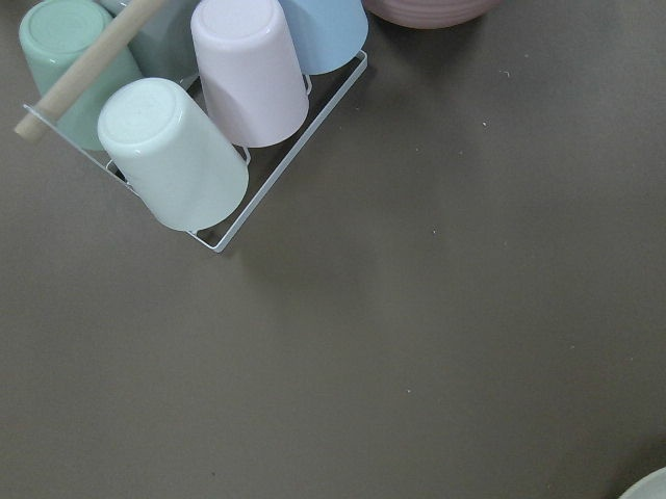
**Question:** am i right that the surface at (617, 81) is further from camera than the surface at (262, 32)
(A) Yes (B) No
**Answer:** A

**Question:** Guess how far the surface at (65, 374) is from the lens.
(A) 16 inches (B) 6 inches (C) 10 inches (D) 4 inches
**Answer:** A

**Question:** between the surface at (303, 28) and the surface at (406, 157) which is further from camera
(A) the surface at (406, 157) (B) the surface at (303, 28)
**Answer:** A

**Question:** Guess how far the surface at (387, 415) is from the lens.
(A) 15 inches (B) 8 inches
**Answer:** A

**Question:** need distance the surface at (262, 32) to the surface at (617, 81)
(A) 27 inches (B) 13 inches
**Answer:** B

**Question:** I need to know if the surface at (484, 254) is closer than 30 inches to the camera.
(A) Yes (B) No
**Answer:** A

